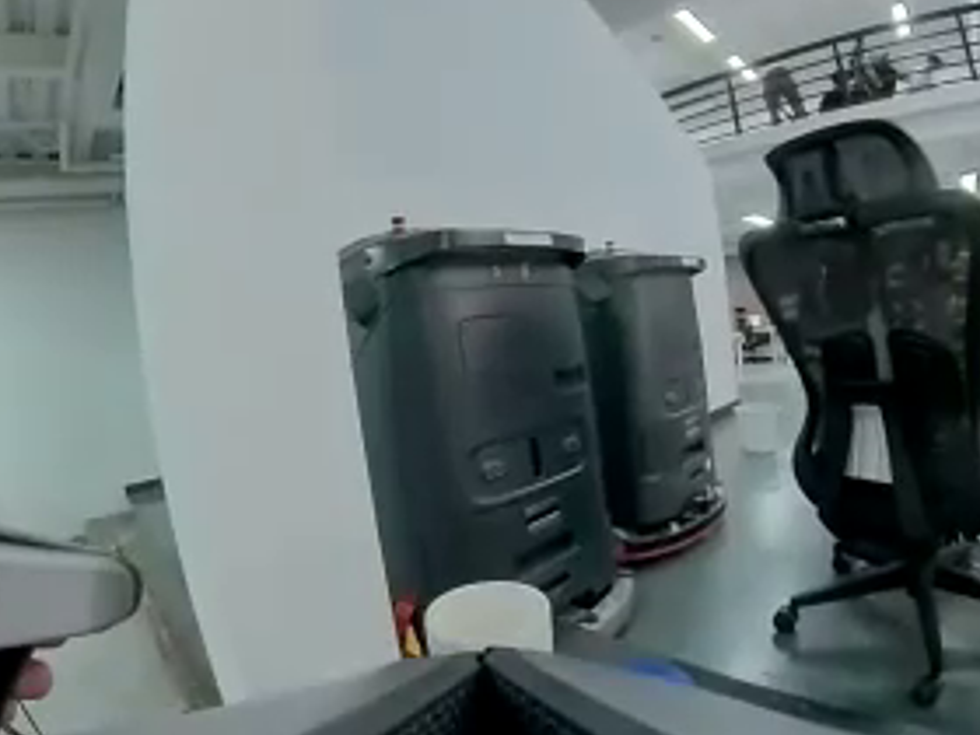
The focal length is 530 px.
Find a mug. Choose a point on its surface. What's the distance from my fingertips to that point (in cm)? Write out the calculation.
Where the fingertips would meet: at (462, 643), depth ≈ 10.7 cm
Mug: at (491, 617), depth ≈ 32.8 cm
Ahead = object depth - fingertip depth = 32.8 - 10.7 = 22.1 cm
Right of the fingertips ≈ 0.5 cm
Down from the fingertips ≈ 9.2 cm
Total distance = √(ahead² + right² + down²) = √(22.1² + 0.5² + 9.2²) = 23.9 cm
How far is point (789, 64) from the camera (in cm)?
476.9
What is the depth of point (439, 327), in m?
1.01
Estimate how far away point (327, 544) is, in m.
0.69
